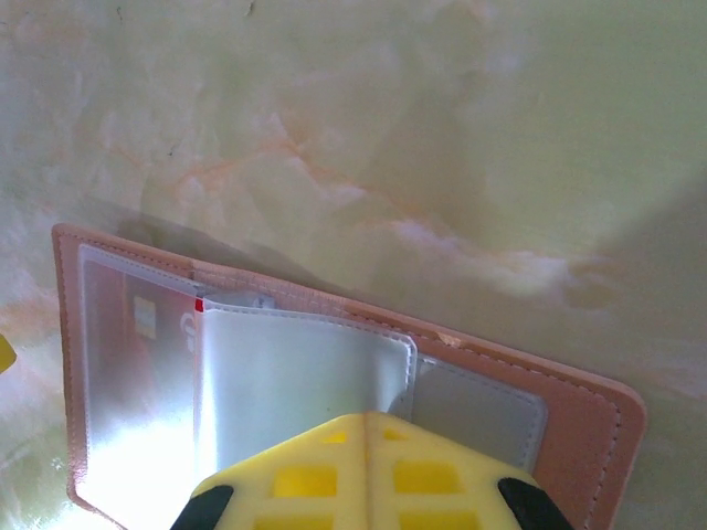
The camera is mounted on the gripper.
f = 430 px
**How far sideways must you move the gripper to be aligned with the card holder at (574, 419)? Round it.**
4 cm right

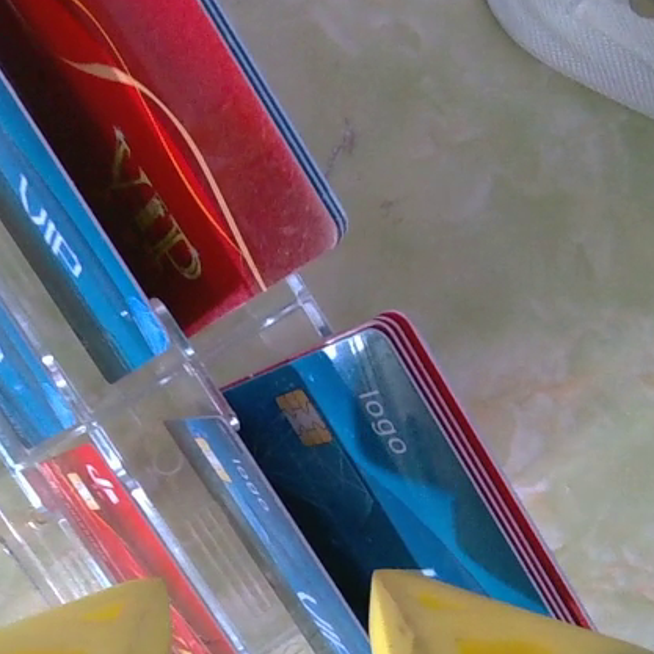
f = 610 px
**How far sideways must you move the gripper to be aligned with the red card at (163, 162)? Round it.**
2 cm left

